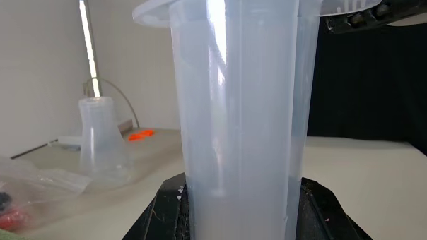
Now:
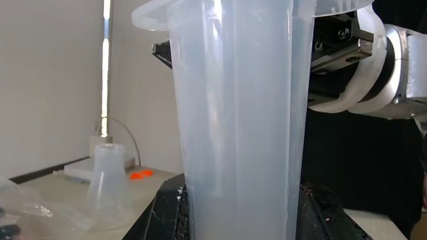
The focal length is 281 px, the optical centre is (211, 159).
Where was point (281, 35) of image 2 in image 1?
moved
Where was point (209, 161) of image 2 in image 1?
moved
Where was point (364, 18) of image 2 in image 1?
out of view
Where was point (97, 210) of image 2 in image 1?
[94, 170]
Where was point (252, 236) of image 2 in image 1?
moved
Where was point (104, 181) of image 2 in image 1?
[95, 138]
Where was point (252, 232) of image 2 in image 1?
moved
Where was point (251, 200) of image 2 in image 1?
moved
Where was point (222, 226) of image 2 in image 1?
moved
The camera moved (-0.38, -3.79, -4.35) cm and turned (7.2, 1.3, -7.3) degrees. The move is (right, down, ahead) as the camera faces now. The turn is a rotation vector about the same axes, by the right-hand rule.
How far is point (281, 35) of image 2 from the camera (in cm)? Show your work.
Match in image 1: it moved, so can't triangulate
Depth by eye ≈ 6.6 cm
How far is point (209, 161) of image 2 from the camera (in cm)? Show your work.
Match in image 1: it moved, so can't triangulate
Depth by eye ≈ 7.3 cm
